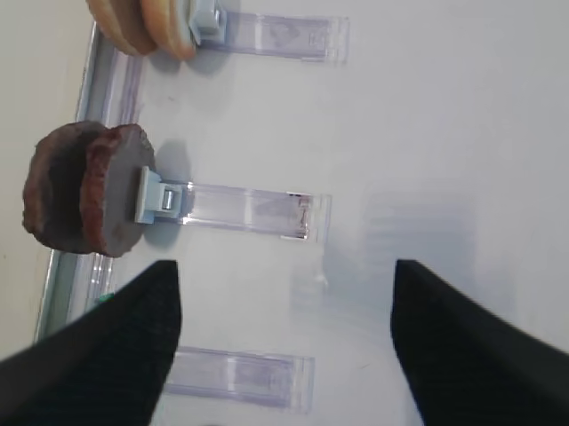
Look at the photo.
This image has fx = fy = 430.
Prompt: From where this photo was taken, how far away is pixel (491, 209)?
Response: 0.341 m.

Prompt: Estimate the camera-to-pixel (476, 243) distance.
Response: 0.339 m.

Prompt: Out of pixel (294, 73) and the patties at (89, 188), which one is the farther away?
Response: Pixel (294, 73).

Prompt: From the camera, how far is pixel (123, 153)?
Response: 0.271 m.

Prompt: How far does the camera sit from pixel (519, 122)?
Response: 0.347 m.

